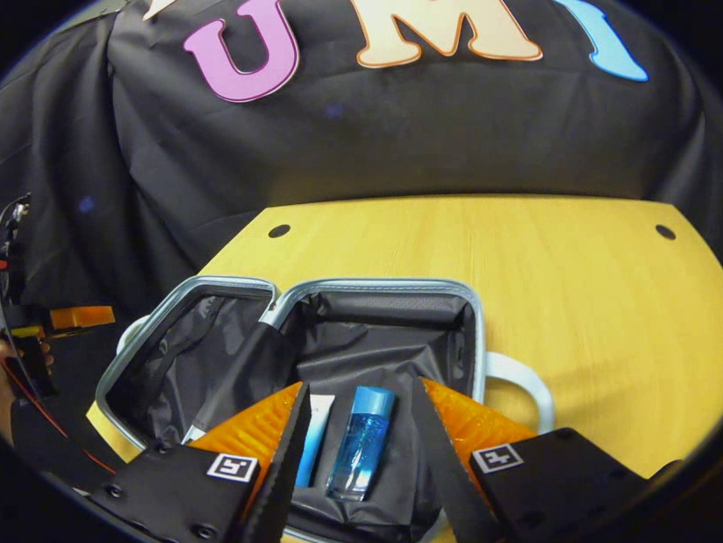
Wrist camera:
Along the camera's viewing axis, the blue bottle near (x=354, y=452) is 200 mm out.
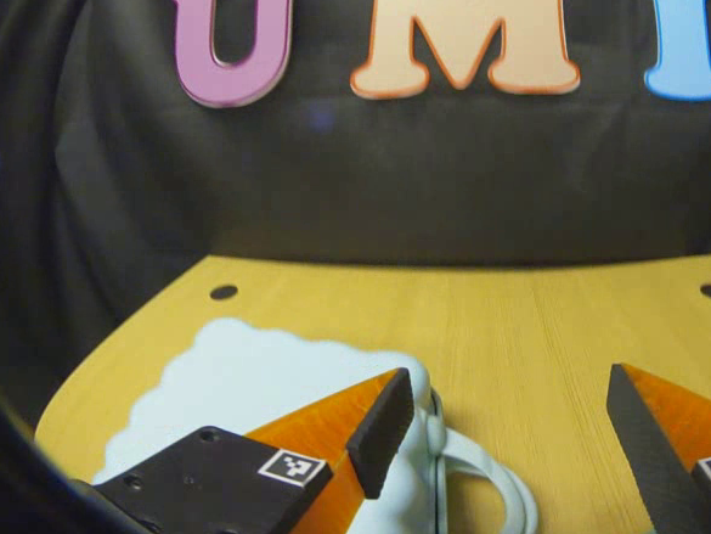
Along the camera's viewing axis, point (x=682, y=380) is 304 mm out.
